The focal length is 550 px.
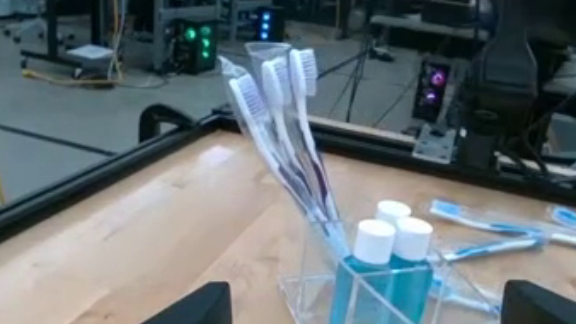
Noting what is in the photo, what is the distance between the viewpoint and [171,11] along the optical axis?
146.75 inches

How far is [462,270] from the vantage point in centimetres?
47.7

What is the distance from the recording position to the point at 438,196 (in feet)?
2.050

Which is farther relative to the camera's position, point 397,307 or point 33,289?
point 33,289

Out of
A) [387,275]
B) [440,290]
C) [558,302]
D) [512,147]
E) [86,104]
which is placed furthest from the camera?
[86,104]

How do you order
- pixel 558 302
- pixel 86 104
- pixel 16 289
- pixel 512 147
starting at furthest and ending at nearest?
pixel 86 104 > pixel 512 147 > pixel 16 289 > pixel 558 302

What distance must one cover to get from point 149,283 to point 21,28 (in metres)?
4.374

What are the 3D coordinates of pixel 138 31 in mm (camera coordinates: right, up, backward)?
(-1028, 897, -3951)

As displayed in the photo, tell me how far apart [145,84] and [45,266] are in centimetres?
340.8

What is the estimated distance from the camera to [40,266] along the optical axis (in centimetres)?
41.9

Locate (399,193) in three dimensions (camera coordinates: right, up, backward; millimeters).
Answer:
(128, -36, -623)

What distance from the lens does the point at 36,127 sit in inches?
108.60

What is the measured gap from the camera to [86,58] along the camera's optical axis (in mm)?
3511

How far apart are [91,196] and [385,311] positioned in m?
0.328

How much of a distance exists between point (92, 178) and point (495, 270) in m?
0.390

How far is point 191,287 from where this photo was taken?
0.412m

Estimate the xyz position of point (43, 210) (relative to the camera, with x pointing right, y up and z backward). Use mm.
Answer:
(-214, -43, -491)

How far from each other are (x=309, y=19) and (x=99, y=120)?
1.869 metres

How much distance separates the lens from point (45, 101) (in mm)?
3142

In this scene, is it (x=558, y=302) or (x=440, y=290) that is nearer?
(x=558, y=302)

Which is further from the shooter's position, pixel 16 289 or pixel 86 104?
pixel 86 104

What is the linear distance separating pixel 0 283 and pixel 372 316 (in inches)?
10.42

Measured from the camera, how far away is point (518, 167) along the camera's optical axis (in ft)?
2.253
